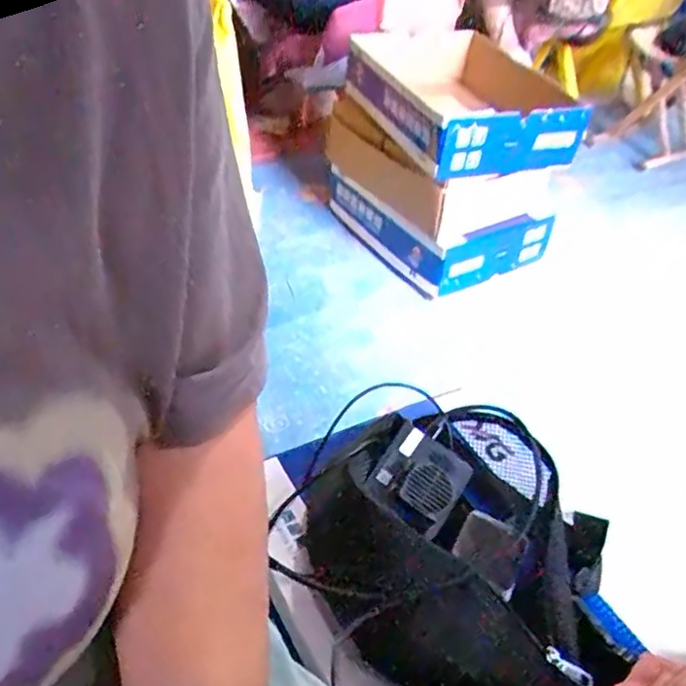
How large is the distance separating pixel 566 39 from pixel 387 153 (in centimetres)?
111.1

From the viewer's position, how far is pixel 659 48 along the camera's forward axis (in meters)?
1.645

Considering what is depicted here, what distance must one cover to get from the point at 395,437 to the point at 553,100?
0.731 m

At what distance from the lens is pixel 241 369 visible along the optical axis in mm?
311

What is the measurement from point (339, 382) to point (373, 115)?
1.644 feet

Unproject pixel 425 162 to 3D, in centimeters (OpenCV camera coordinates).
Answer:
(14.1, -30.7, 106.9)

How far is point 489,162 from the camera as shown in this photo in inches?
43.42

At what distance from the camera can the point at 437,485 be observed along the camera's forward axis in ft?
1.721

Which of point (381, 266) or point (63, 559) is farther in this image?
point (381, 266)

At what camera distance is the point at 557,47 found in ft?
6.289

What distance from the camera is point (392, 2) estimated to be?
4.434ft

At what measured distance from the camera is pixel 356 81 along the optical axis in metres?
1.182

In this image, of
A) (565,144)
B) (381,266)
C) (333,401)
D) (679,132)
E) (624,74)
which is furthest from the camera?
(624,74)

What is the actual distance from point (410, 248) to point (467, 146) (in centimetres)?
25.3

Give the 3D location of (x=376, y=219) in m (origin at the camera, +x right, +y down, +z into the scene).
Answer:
(0.069, -0.256, 1.301)

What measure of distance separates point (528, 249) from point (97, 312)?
113.8 centimetres

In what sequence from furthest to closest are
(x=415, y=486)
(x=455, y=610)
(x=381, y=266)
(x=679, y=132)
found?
(x=679, y=132)
(x=381, y=266)
(x=415, y=486)
(x=455, y=610)

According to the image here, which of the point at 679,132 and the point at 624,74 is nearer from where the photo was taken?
the point at 679,132

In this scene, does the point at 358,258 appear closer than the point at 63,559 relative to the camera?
No

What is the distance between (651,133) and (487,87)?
815mm

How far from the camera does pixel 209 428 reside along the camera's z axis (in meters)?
0.291

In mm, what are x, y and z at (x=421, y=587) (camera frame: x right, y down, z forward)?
(60, 186, 478)

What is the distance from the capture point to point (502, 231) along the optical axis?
1.256 meters
